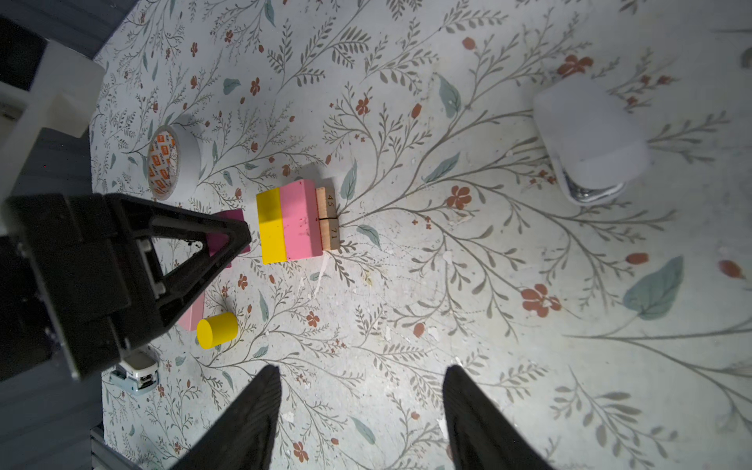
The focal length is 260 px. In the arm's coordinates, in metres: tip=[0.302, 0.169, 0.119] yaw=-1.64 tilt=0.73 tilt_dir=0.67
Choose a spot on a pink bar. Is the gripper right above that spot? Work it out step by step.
Pink bar: at (299, 193)
Spot straight below the gripper: (438, 310)
Error right in the picture ≈ -0.104 m
Error up in the picture ≈ 0.084 m
Picture right, in the arm's axes = (cos(yaw), sin(yaw)) = (cos(-1.64), sin(-1.64)) = (-0.069, -0.998)
Picture up, in the arm's axes = (-sin(yaw), cos(yaw)) = (0.998, -0.069)
Move = error right × picture right + error up × picture up = -0.104 × (-0.069, -0.998) + 0.084 × (0.998, -0.069) = (0.091, 0.098) m
New position = tip + move = (0.302, 0.169) + (0.091, 0.098) = (0.393, 0.267) m
Length of the move = √(0.091² + 0.098²) = 0.134 m
Lined up (within 0.02 m)? 0.134 ≥ 0.02, so no
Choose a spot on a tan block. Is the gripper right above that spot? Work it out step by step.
Tan block: at (330, 224)
Spot straight below the gripper: (438, 310)
Error right in the picture ≈ -0.085 m
Error up in the picture ≈ 0.060 m
Picture right, in the arm's axes = (cos(yaw), sin(yaw)) = (cos(-1.64), sin(-1.64)) = (-0.069, -0.998)
Picture up, in the arm's axes = (-sin(yaw), cos(yaw)) = (0.998, -0.069)
Move = error right × picture right + error up × picture up = -0.085 × (-0.069, -0.998) + 0.060 × (0.998, -0.069) = (0.066, 0.081) m
New position = tip + move = (0.302, 0.169) + (0.066, 0.081) = (0.368, 0.250) m
Length of the move = √(0.066² + 0.081²) = 0.104 m
Lined up (within 0.02 m)? 0.104 ≥ 0.02, so no
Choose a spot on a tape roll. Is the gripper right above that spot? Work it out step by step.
Tape roll: at (181, 181)
Spot straight below the gripper: (438, 310)
Error right in the picture ≈ -0.307 m
Error up in the picture ≈ 0.117 m
Picture right, in the arm's axes = (cos(yaw), sin(yaw)) = (cos(-1.64), sin(-1.64)) = (-0.069, -0.998)
Picture up, in the arm's axes = (-sin(yaw), cos(yaw)) = (0.998, -0.069)
Move = error right × picture right + error up × picture up = -0.307 × (-0.069, -0.998) + 0.117 × (0.998, -0.069) = (0.138, 0.298) m
New position = tip + move = (0.302, 0.169) + (0.138, 0.298) = (0.440, 0.467) m
Length of the move = √(0.138² + 0.298²) = 0.328 m
Lined up (within 0.02 m)? 0.328 ≥ 0.02, so no
